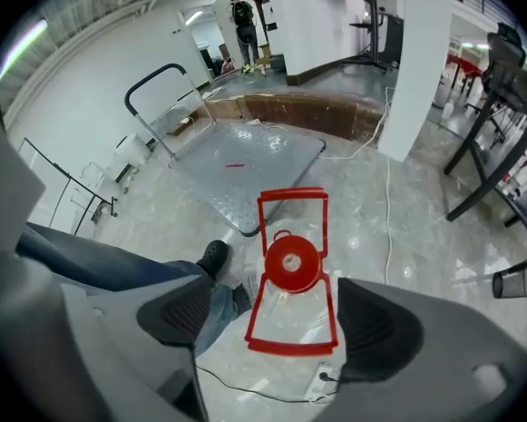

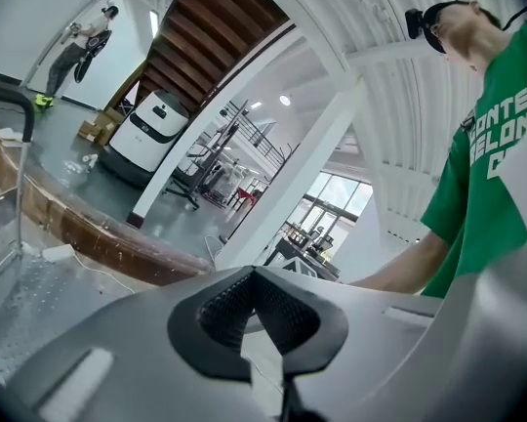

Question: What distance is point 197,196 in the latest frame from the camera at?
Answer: I'd estimate 299.8 centimeters.

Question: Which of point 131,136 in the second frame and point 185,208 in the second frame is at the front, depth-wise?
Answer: Point 131,136 in the second frame.

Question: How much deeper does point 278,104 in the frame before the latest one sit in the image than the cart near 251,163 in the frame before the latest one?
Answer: Roughly 28.1 centimeters farther from the camera.

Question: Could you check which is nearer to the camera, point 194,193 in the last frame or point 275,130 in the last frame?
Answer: Point 194,193 in the last frame, I think.

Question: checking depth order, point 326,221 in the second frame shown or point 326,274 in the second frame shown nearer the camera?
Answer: Point 326,274 in the second frame shown is the nearer one.

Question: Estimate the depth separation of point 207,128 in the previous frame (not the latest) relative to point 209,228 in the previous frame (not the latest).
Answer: Point 207,128 in the previous frame (not the latest) is 26.6 centimeters farther back.

